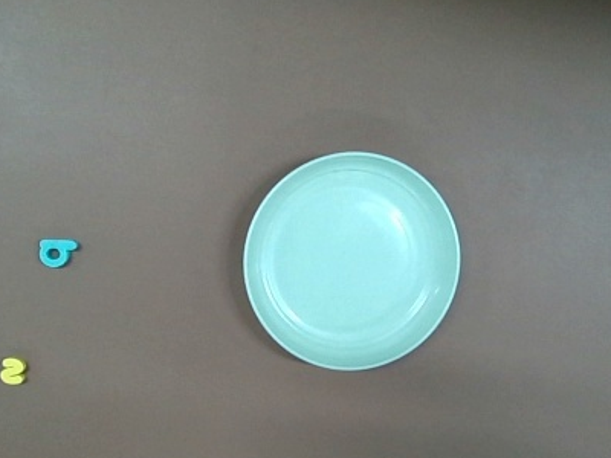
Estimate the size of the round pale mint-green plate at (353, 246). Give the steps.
Real size ≈ 19.9 cm
Edge pixels: (352, 153), (352, 370)
Apparent size = 370 − 153 = 217 px
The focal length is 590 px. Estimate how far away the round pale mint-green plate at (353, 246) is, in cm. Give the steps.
Depth = focal length × real size / apparent size = 590 × 19.9 / 217 = 54.1 cm
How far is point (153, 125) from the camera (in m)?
0.527
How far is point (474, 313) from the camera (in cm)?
57.6
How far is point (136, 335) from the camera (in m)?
0.553
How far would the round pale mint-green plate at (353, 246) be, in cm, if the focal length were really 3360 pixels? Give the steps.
Depth = focal length × real size / apparent size = 3360 × 19.9 / 217 = 308.1 cm
